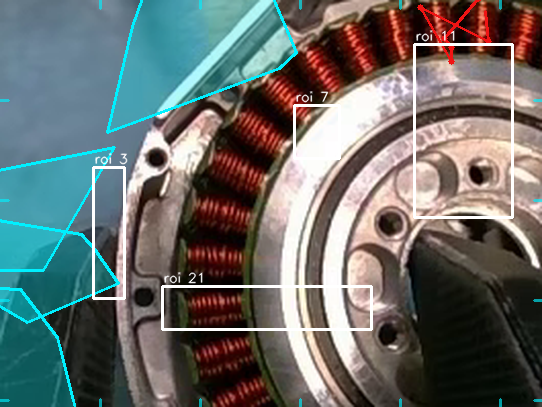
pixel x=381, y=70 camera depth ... 4.4 inches.
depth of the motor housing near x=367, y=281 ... 4.3 inches.
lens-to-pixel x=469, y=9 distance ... 4.5 inches.
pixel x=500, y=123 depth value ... 4.5 inches.
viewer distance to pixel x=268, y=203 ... 4.3 inches.
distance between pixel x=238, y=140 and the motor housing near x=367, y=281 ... 1.0 inches.
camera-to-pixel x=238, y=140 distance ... 4.3 inches.
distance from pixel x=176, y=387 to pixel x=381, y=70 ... 2.0 inches.
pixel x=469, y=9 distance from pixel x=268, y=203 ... 1.6 inches.
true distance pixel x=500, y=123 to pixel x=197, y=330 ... 2.0 inches.
